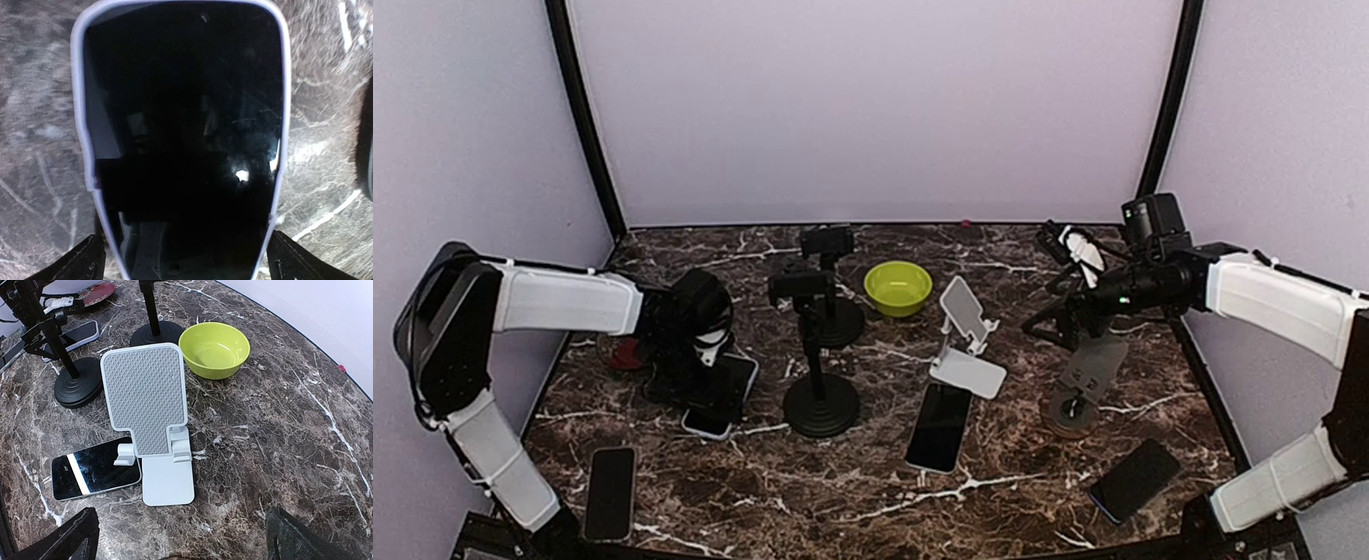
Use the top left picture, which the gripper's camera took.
The horizontal and vertical correction to target the phone near column 183, row 140 is 0.2 centimetres to the left and 5.6 centimetres up.
The approach depth from the fingertips to the phone near column 183, row 140 is about 0.8 centimetres.
